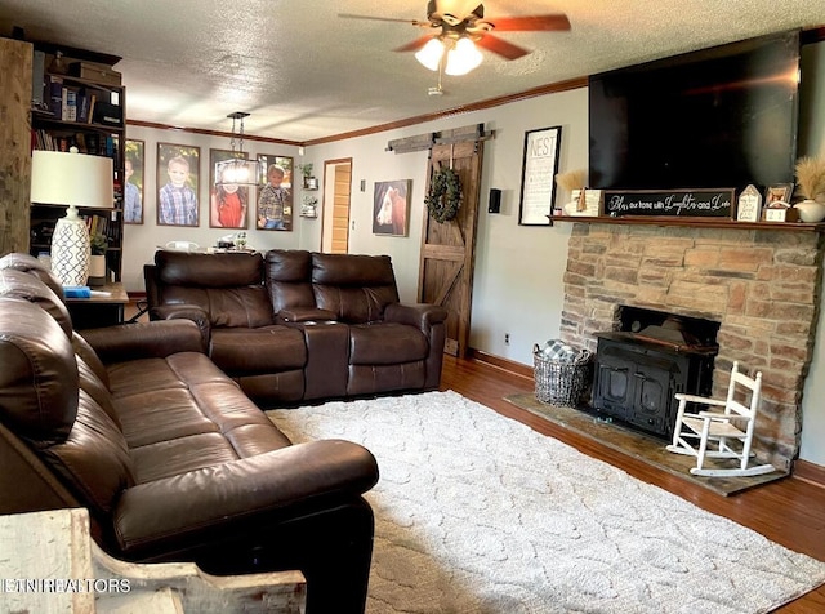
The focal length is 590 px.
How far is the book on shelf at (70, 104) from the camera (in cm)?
434.8
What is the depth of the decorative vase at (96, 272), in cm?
425.0
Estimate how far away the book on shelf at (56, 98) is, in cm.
427.7
